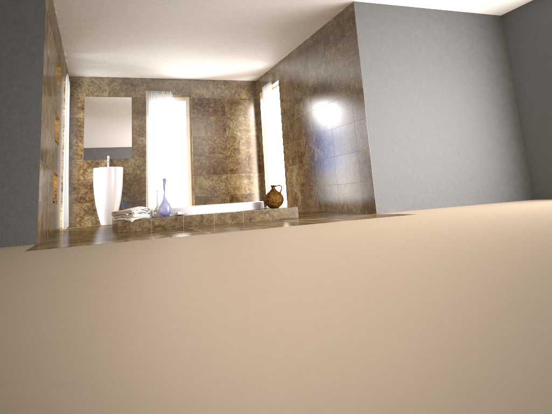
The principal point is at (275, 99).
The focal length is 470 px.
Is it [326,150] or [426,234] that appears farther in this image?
[326,150]

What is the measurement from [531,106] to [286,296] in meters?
5.80

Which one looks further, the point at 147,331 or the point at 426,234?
the point at 426,234

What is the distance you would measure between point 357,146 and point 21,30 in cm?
371

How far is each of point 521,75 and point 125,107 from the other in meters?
6.20

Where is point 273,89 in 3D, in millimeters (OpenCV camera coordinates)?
(-44, -195, 8537)

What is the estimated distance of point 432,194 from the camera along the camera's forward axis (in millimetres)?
5423

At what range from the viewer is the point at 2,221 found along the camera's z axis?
388 centimetres

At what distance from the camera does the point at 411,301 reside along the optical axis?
106cm

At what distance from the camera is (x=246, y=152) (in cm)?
873

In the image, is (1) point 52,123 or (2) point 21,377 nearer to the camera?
(2) point 21,377

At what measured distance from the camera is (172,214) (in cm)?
498

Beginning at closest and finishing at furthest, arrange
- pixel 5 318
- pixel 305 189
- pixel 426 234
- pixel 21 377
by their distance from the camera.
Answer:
pixel 21 377 < pixel 5 318 < pixel 426 234 < pixel 305 189

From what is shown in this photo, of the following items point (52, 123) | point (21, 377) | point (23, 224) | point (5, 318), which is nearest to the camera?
point (21, 377)

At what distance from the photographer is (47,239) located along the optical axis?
4.48m

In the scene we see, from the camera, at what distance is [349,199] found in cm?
567

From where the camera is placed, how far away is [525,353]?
2.29 ft

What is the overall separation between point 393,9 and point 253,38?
6.56ft

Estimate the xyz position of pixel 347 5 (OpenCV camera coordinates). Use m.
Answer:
(0.89, -1.16, 5.75)

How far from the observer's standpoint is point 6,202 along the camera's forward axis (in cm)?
391

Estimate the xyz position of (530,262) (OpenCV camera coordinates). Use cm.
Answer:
(80, 51, 146)

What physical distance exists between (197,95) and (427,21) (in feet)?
14.5

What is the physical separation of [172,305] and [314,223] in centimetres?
300
